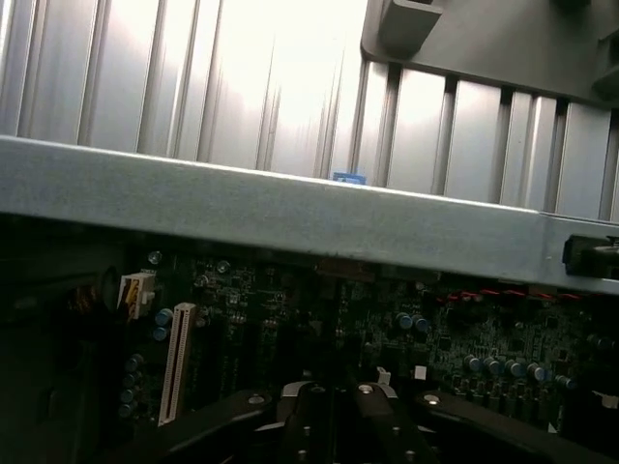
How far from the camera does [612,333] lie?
23.9 cm

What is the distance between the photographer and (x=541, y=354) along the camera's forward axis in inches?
9.32

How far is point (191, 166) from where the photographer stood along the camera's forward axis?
0.083m

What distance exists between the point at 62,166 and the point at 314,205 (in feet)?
0.182

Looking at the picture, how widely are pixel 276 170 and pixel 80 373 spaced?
0.160 m

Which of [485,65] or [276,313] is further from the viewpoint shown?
[485,65]

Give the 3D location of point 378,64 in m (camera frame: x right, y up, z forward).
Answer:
(0.047, 0.116, 0.256)

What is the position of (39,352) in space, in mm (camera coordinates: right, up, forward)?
(-114, -49, 160)

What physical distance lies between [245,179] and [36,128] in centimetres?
23.9

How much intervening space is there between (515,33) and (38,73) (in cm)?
32.0

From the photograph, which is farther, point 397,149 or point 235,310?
point 397,149

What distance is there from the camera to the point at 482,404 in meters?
0.233

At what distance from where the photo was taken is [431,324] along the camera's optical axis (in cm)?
23.5

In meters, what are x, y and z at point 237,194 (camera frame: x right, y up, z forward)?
(-0.015, 0.009, 0.083)

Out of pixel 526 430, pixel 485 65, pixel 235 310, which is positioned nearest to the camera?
pixel 526 430

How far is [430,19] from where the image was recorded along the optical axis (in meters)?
0.219

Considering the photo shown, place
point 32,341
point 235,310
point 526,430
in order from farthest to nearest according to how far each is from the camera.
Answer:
point 235,310 → point 32,341 → point 526,430

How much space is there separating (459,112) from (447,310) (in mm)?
133

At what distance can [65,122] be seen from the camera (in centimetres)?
24.7

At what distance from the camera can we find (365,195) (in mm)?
84

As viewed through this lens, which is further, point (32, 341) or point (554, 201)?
point (554, 201)

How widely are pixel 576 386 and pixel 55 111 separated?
0.377 meters

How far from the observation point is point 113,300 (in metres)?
0.215
